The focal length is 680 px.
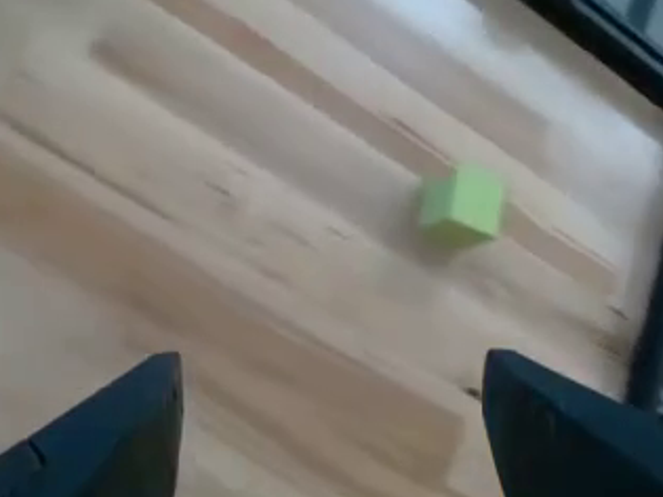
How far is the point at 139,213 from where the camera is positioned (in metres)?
0.30

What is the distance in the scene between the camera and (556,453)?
8.3cm

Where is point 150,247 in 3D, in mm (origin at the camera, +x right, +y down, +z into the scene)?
(-81, 0, 298)

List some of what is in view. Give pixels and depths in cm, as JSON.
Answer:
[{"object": "green cube", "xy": [464, 205], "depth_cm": 33.7}]

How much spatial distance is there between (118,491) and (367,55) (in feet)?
1.07

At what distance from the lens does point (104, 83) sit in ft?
1.00

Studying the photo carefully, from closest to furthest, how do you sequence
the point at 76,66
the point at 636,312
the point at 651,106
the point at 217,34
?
the point at 76,66 → the point at 217,34 → the point at 636,312 → the point at 651,106

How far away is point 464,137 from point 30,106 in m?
0.23

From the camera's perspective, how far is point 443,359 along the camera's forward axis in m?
0.35

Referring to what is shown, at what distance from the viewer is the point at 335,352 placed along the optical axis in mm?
326

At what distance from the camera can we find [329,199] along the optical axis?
0.34 m

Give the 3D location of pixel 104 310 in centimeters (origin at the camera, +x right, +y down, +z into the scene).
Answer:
(-9.7, 2.7, 28.4)

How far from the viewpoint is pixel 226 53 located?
335 millimetres

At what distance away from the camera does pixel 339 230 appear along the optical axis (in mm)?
341

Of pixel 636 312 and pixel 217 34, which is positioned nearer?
pixel 217 34

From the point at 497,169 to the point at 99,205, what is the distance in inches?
8.66
